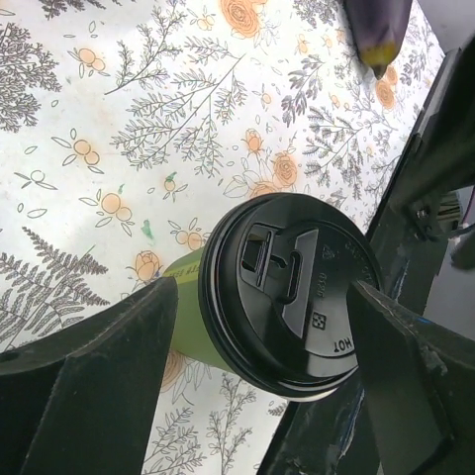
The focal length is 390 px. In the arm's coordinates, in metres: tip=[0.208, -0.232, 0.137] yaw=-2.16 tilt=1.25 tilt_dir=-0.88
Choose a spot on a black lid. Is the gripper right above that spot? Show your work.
Black lid: pixel (283, 257)
Going straight down, the gripper lands at: (261, 287)
Error right in the image ≈ 0.011 m
Error up in the image ≈ 0.013 m
Image right, in the arm's axes = (cos(yaw), sin(yaw)) = (cos(-2.16), sin(-2.16)) = (-0.556, -0.831)
Image up, in the arm's axes = (-sin(yaw), cos(yaw)) = (0.831, -0.556)
Move = error right · image right + error up · image up = 0.011 · (-0.556, -0.831) + 0.013 · (0.831, -0.556) = (0.005, -0.016) m
New position = tip + move = (0.208, -0.232) + (0.005, -0.016) = (0.213, -0.248) m
Distance to move = √(0.005² + (-0.016)²) = 0.017 m
Lined up (within 0.02 m)? 0.017 < 0.02, so yes
